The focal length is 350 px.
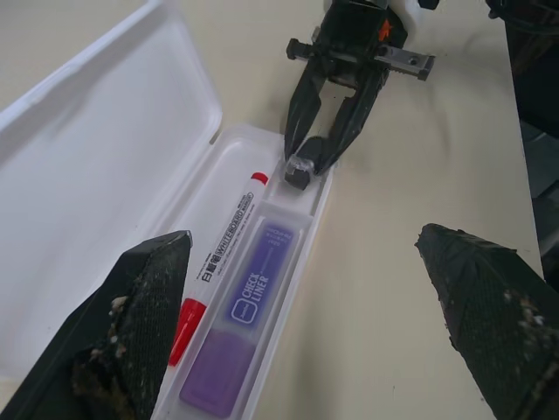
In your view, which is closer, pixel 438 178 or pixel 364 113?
pixel 364 113

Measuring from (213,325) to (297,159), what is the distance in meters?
0.112

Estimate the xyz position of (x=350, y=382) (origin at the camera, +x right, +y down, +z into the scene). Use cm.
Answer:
(3.7, 9.0, 18.1)

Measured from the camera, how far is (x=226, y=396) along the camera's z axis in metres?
0.169

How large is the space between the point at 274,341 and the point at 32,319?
11.7cm

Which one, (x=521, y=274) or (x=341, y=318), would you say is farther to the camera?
(x=341, y=318)

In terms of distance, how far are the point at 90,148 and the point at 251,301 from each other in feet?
0.381

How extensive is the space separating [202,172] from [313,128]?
0.099m

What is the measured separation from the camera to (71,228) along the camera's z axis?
16.6cm

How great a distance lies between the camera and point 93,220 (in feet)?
0.581

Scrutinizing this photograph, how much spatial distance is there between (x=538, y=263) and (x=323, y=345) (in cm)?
15.7

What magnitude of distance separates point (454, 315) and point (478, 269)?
0.63 inches

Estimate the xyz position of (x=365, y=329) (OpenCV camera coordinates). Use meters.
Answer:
(0.049, 0.067, 0.197)

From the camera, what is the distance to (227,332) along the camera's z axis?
187 millimetres

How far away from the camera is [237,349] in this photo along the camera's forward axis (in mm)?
182

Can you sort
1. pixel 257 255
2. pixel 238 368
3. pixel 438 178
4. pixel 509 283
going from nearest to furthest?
pixel 509 283 < pixel 238 368 < pixel 257 255 < pixel 438 178

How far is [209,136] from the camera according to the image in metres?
0.254

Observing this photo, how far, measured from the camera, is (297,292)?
20.7 cm

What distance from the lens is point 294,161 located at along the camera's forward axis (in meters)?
0.222

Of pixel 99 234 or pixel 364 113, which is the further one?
pixel 364 113

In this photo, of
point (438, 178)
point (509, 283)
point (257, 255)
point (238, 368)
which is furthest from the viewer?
point (438, 178)

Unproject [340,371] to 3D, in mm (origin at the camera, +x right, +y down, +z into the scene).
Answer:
(32, 85, 184)

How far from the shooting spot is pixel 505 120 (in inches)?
12.09
